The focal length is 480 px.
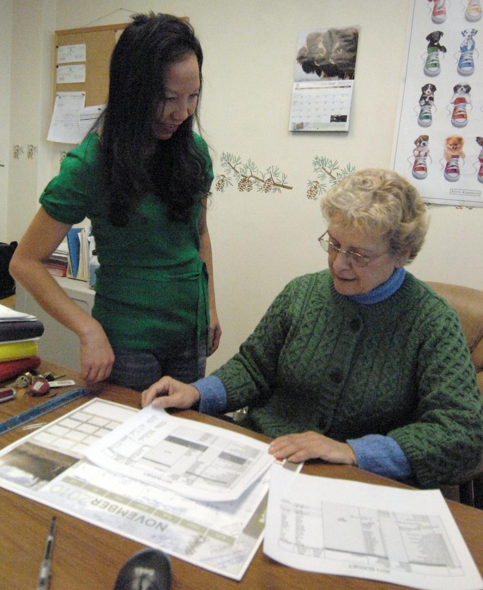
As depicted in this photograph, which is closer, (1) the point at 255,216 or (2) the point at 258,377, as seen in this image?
(2) the point at 258,377

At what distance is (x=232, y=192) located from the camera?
2.28 metres

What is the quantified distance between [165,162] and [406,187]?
59 cm

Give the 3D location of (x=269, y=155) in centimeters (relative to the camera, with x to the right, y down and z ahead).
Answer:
(13, -63, 216)

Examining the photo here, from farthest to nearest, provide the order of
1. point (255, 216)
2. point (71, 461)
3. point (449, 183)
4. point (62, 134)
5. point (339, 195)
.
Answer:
point (62, 134) > point (255, 216) > point (449, 183) > point (339, 195) > point (71, 461)

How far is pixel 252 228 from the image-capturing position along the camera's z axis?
7.38 feet

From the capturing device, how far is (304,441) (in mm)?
866

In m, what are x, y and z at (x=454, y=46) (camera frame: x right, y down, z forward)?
(0.79, -0.92, 1.77)

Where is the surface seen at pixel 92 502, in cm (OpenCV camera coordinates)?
(-22, 30, 69)

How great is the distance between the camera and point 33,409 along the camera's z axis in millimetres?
942

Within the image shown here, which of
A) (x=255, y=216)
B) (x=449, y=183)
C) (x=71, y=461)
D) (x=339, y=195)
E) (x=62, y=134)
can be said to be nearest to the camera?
(x=71, y=461)

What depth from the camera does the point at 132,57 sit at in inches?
40.1

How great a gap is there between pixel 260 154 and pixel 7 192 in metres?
1.65

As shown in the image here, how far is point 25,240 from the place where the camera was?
104 centimetres

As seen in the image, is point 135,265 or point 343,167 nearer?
point 135,265

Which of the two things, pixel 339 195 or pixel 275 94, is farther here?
pixel 275 94

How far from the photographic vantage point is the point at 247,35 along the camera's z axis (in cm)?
213

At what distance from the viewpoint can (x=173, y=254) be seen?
1186 mm

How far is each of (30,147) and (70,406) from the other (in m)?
2.25

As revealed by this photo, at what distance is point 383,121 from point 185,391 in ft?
4.77

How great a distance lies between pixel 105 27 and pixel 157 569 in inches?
105

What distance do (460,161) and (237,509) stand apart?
1618 mm

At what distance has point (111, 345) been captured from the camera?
3.84 ft
